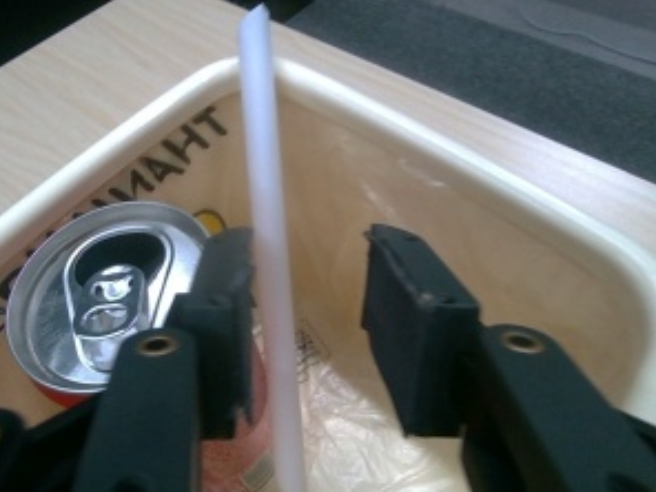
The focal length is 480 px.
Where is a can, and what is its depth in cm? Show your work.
Pixel: (100, 280)
Opposite edges: (25, 369), (171, 206)
Span in the image = √((171 − 25)² + (369 − 206)²) = 219 px
True span ≈ 5.3 cm
Distance from the camera = focal length × true span / span in the image = 480 × 5.3 / 219 = 11.6 cm
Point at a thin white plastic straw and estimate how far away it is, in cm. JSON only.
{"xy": [258, 78], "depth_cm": 13.4}
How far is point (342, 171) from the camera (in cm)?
17.7
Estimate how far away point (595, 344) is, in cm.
12.5
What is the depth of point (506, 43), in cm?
136.0
